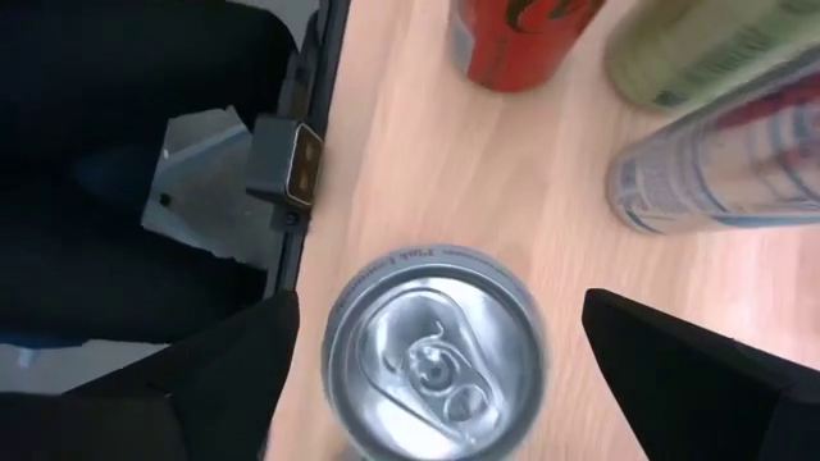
Seen from the wrist camera, the upright can at pixel 434,365 is offset from the fingertips by 0.4 centimetres left.
According to the wrist camera, the upright can at pixel 434,365 sits relative to the claw's center line at 0.9 centimetres down.
The z-distance from the camera to the upright can at pixel 434,365 is 9.9 centimetres.
